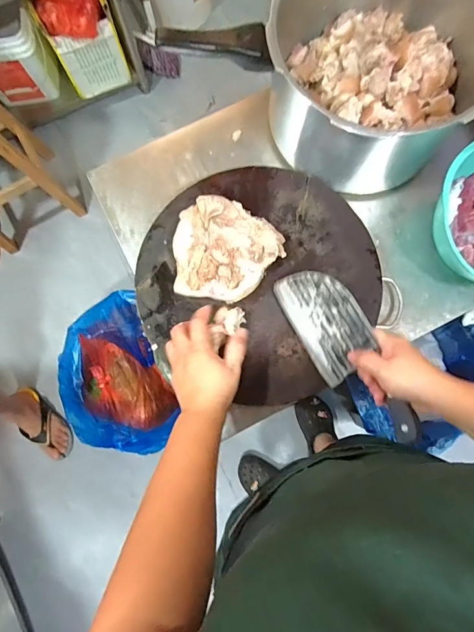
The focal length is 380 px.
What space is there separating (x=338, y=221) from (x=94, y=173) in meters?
0.394

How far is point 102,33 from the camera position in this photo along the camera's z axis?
1155 mm

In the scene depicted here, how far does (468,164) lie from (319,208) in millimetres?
266

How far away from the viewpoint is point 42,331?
4.362 feet

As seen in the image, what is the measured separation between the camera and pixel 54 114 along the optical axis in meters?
1.418

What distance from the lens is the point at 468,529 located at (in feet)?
0.644

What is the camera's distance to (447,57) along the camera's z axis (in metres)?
0.529

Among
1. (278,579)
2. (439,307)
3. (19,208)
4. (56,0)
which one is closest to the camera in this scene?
(278,579)

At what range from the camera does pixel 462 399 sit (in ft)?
1.225

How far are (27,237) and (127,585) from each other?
4.504ft

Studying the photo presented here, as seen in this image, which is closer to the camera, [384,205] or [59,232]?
[384,205]

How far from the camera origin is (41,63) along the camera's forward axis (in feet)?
4.014

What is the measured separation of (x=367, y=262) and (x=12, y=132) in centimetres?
122.1

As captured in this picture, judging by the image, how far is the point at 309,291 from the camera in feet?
1.645

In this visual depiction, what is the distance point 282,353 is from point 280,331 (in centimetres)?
3.1

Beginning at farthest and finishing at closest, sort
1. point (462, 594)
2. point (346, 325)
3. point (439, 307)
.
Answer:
1. point (439, 307)
2. point (346, 325)
3. point (462, 594)

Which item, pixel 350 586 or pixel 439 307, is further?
pixel 439 307

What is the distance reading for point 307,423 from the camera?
1.193 metres

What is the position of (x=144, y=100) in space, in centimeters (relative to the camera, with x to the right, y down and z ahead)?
(-35.8, -83.3, 147.0)

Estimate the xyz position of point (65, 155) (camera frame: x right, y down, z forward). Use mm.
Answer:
(-648, -606, 1442)

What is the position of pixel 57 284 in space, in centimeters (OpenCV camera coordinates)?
(-62.9, -11.0, 133.4)

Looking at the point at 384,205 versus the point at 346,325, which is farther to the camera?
the point at 384,205

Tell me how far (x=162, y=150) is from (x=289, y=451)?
980 millimetres
